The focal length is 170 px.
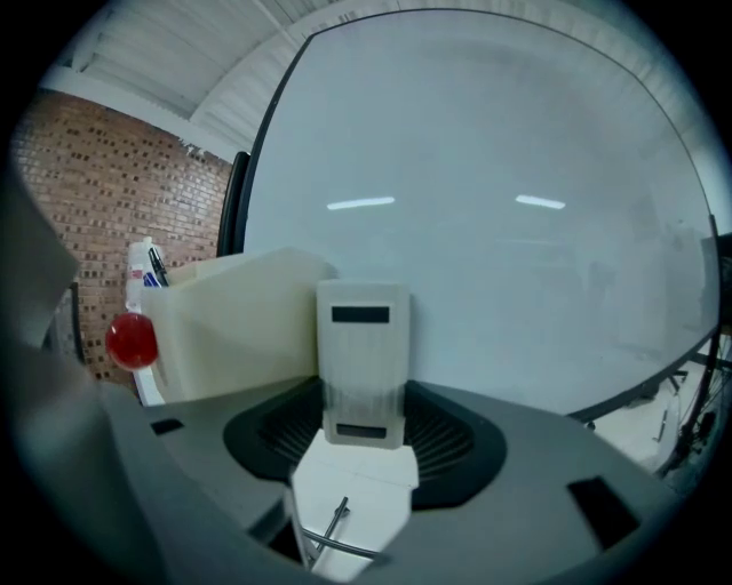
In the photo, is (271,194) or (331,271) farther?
(271,194)

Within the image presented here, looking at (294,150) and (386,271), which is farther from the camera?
(294,150)

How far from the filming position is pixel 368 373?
84 millimetres

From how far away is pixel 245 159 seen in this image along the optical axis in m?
0.166

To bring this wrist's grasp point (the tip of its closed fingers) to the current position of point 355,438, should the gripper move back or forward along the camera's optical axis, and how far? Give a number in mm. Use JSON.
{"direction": "back", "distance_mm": 23}

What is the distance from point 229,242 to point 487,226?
0.236 m

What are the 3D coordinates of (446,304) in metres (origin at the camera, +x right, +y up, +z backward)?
(0.051, -0.009, -0.099)

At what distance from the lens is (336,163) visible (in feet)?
0.427

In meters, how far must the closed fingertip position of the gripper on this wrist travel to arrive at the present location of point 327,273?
0.068

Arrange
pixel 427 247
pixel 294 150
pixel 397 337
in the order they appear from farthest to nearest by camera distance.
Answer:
pixel 294 150, pixel 427 247, pixel 397 337

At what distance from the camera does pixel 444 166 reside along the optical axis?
0.100m

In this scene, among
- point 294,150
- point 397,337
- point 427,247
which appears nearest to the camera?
point 397,337

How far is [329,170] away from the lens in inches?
5.18

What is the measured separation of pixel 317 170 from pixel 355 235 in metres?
0.079

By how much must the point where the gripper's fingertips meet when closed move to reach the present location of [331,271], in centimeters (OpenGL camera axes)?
(-1.7, 6.6, -1.6)

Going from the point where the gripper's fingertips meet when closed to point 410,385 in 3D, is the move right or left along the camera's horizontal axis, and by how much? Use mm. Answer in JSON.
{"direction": "right", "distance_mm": 31}

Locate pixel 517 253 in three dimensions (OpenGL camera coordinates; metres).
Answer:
(0.094, 0.022, -0.084)

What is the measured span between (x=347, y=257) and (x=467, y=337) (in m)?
0.096

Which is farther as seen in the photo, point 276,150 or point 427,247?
point 276,150

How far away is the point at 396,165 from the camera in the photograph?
113mm

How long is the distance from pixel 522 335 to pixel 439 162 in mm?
128

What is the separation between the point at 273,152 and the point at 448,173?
0.190 meters

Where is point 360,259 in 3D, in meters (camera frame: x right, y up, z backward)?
(-0.002, 0.020, -0.119)

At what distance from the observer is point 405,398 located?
82 millimetres

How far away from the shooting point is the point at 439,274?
0.332 feet

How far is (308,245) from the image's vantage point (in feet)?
0.439

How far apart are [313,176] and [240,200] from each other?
101mm
